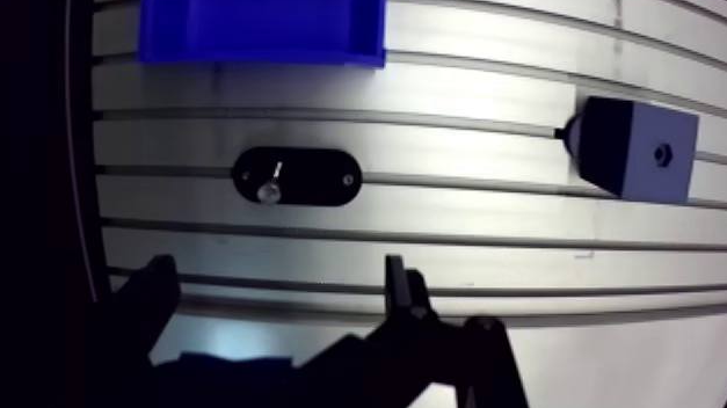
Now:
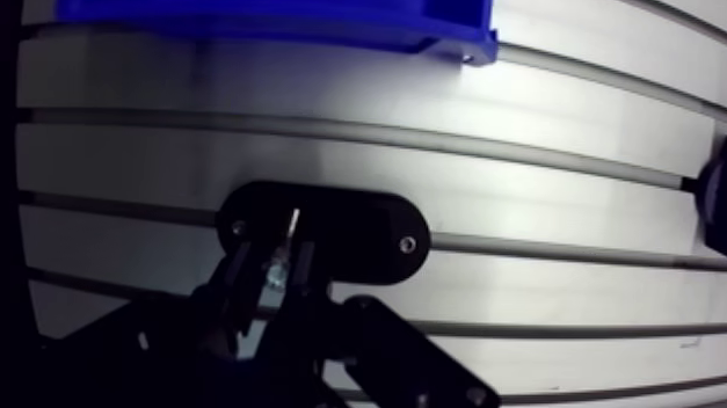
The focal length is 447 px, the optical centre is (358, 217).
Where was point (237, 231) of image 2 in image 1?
[245, 177]
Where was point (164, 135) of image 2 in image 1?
[197, 123]
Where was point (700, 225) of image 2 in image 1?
[573, 163]
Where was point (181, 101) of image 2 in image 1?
[207, 101]
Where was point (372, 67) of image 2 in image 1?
[322, 74]
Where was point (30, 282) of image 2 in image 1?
[102, 228]
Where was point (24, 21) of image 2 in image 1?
[94, 53]
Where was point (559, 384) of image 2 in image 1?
[473, 281]
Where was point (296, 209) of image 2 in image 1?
[279, 162]
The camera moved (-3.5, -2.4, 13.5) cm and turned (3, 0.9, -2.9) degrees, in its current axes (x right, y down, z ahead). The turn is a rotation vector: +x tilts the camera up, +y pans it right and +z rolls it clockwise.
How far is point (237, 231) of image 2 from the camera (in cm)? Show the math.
In image 1: (245, 177)
Lens distortion: small
Without the rotation = (245, 177) rotated by (-3, -0.9, 2.9) degrees = (240, 195)
Shift in y = 195 - 231 = -36 px
Pixels from centre = 195 - 217 = -22 px
Depth = (focal length · move down - pixels from centre · move ahead) / shift = (447 · (-2.4) - (-22) · 13.5) / (-36) = (-1072.8 - (-297)) / (-36) = -775.8 / (-36) = 21.5 cm
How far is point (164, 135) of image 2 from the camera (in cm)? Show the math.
In image 1: (197, 123)
Lens distortion: too large to triangulate
Depth by eye ≈ 20.8 cm
